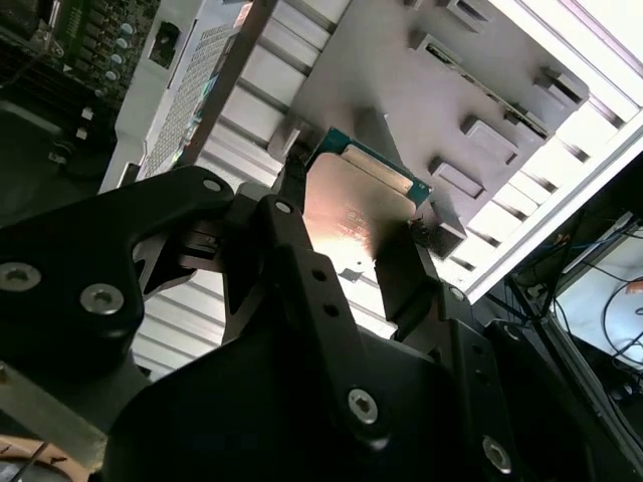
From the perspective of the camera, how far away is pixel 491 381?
84 millimetres

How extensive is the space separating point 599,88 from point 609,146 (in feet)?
0.197

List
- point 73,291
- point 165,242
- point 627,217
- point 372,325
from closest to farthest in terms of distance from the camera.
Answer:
point 73,291 → point 165,242 → point 372,325 → point 627,217

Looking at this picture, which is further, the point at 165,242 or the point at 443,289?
the point at 443,289

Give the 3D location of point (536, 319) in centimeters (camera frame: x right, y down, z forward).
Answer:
(63.1, 23.5, 115.4)

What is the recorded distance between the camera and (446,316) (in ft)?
0.343

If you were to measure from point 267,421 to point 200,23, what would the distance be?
0.610ft

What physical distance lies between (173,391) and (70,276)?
26 mm

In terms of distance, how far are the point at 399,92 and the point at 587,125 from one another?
18.2 cm

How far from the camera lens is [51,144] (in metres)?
0.339

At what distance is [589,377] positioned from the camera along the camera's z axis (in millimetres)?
1147

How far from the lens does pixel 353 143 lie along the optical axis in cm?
13.6

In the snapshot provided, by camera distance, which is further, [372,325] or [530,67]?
[372,325]

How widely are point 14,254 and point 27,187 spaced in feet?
0.985

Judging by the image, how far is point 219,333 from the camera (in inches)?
20.65

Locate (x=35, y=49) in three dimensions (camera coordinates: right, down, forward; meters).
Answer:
(-0.230, -0.153, 0.319)

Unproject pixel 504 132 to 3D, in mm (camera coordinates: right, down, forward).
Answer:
(171, -99, 366)

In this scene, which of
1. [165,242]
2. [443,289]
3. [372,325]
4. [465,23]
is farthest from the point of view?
[372,325]

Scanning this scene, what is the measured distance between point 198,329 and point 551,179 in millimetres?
447

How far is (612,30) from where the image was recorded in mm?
327

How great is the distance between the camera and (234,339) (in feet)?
0.245

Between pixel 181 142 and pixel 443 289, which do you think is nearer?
pixel 443 289

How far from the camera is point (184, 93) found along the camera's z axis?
0.787ft
